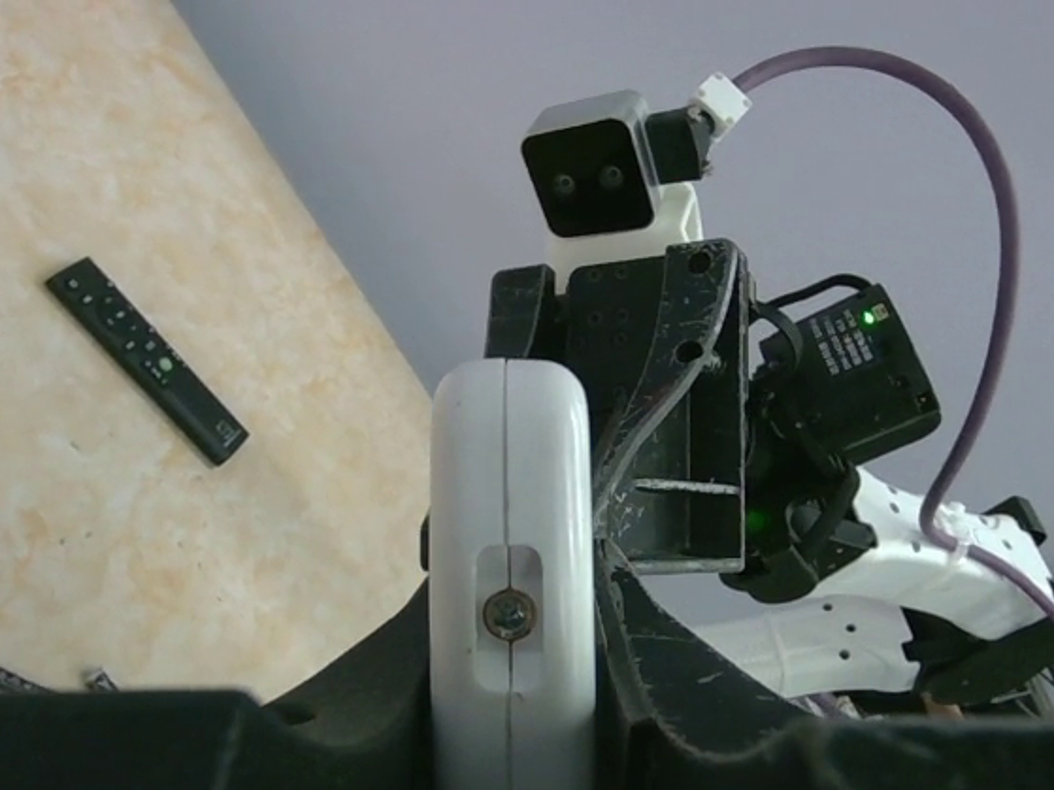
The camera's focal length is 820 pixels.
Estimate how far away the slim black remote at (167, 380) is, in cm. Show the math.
Physical span ≈ 15.0 cm
Endpoints: (64, 269), (234, 451)
Apparent span = sqrt((234 - 64)^2 + (451 - 269)^2) = 249 px
Distance from the camera = focal length * physical span / apparent span = 820 * 15.0 / 249 = 49.4 cm
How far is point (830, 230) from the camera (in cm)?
71.7
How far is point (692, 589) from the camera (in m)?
0.91
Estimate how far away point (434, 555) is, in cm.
8.7
